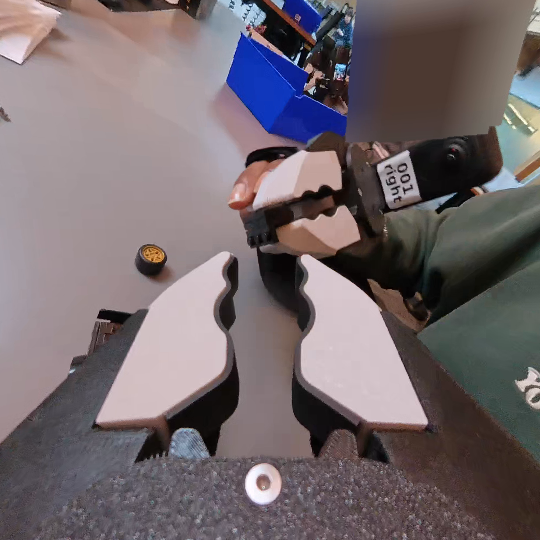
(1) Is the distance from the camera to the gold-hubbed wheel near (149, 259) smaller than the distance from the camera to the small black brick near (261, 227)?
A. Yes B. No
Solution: B
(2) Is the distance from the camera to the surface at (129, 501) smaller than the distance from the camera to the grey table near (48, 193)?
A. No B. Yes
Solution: B
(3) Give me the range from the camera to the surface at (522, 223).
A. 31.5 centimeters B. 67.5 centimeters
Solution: A
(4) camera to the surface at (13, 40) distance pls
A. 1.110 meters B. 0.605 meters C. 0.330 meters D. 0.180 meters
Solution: C
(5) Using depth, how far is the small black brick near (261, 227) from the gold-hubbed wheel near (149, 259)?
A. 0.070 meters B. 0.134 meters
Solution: B
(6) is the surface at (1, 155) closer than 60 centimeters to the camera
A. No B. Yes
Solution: B
